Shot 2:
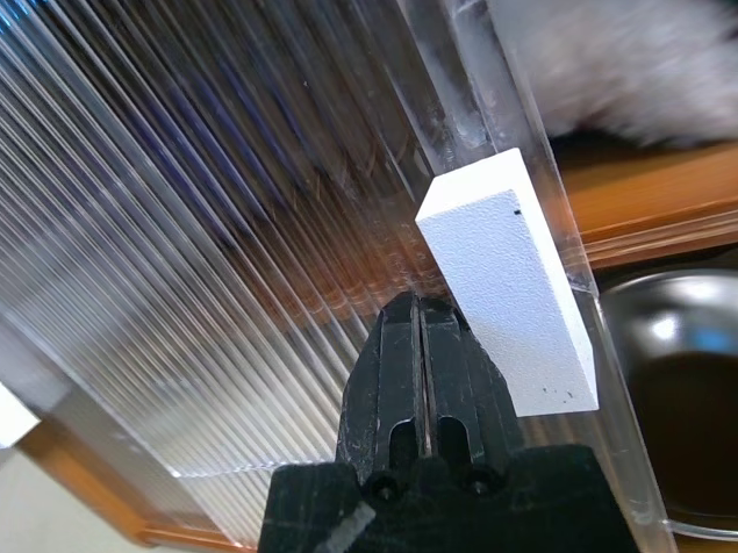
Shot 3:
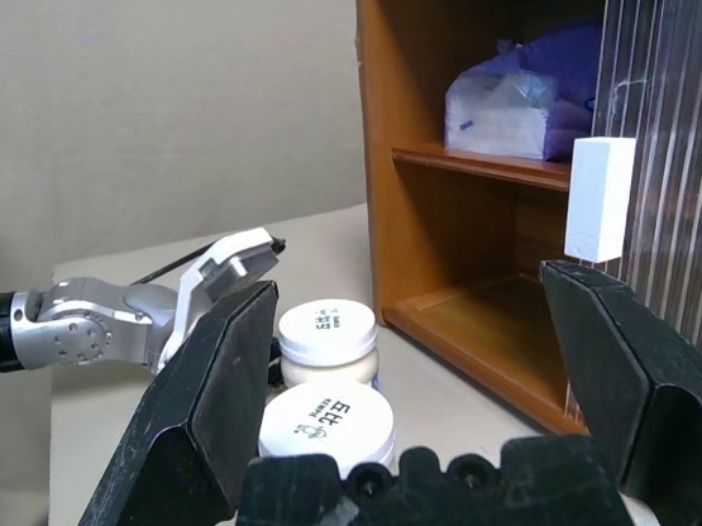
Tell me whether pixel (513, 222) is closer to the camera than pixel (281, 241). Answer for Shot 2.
yes
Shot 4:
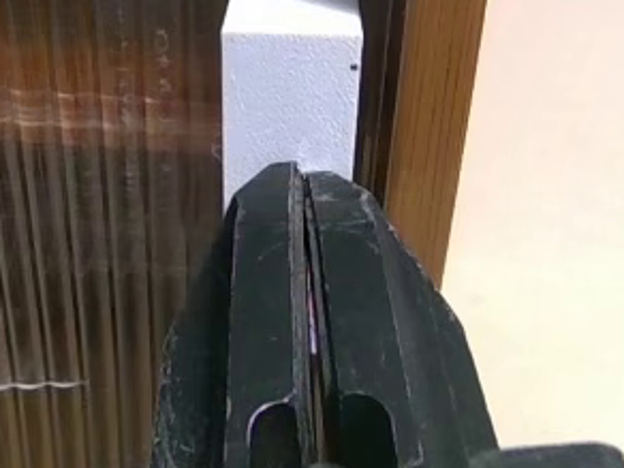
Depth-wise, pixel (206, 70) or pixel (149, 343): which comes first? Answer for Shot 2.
pixel (206, 70)
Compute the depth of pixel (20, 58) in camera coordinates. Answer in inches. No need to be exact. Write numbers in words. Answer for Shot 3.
twenty-eight inches
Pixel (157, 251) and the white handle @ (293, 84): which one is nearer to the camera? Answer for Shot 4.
the white handle @ (293, 84)
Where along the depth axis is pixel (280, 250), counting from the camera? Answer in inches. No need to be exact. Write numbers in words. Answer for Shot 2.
six inches
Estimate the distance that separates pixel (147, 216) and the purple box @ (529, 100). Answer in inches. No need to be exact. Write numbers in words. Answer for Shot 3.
twenty-eight inches
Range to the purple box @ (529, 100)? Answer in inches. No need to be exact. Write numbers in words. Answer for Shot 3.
twelve inches
